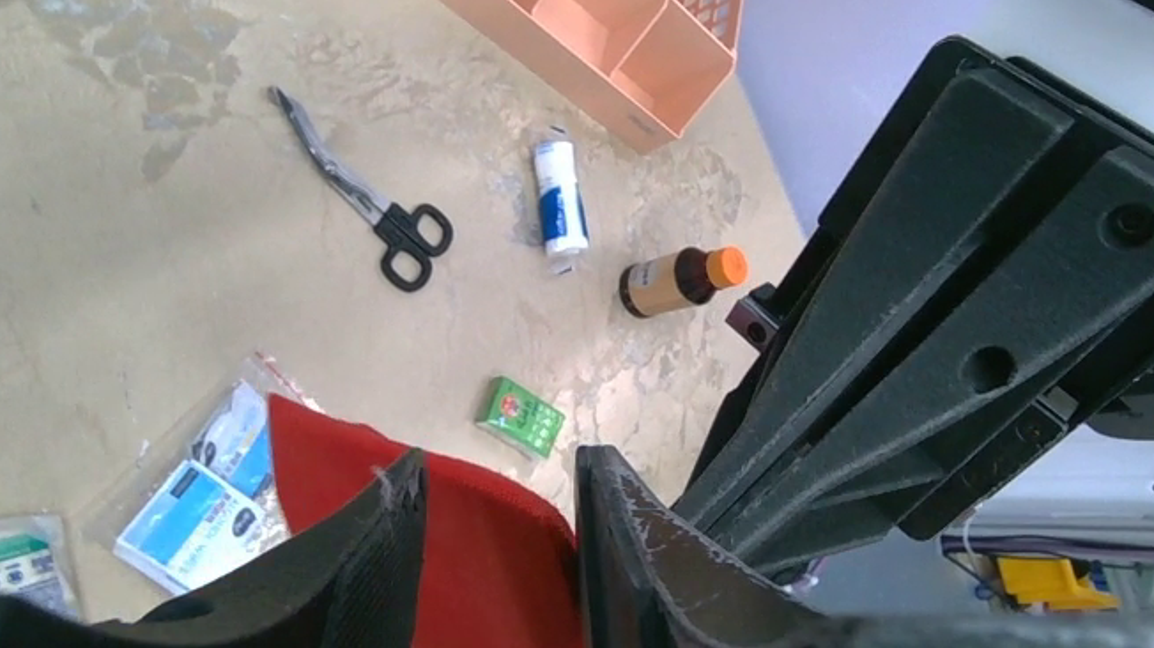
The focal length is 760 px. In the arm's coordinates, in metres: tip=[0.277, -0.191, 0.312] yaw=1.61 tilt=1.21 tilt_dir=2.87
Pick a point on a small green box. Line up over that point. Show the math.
Small green box: at (524, 422)
Where the gripper would land: (164, 506)
Offset right in the image ~ 0.214 m
Offset up in the image ~ 0.062 m
Image right, in the arm's axes = (cos(yaw), sin(yaw)) = (cos(1.61), sin(1.61)) = (-0.039, 0.999)
Image up, in the arm's axes = (-sin(yaw), cos(yaw)) = (-0.999, -0.039)
Move = offset right * image right + offset up * image up = 0.214 * (-0.039, 0.999) + 0.062 * (-0.999, -0.039) = (-0.070, 0.211) m
Target = tip + move = (0.277, -0.191) + (-0.070, 0.211) = (0.207, 0.020) m
Length of the move = sqrt((-0.070)**2 + 0.211**2) = 0.222 m
Lined up before the move (within 0.02 m)? 0.222 >= 0.02, so no
